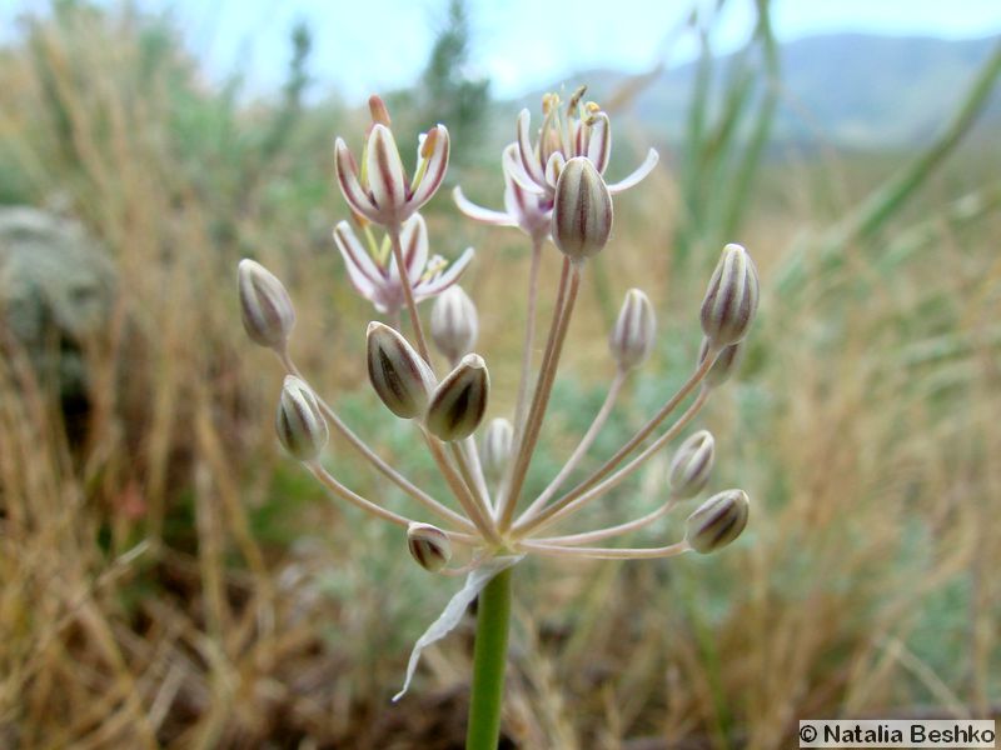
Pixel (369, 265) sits 4.6 in from the camera.
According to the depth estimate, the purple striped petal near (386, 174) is 4.3 in from the camera.
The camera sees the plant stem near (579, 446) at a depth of 4.5 in.
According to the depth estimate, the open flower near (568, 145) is 4.5 in from the camera.
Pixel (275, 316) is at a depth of 4.5 in.
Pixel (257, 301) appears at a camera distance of 4.5 in.
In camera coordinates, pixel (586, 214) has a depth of 4.1 in.
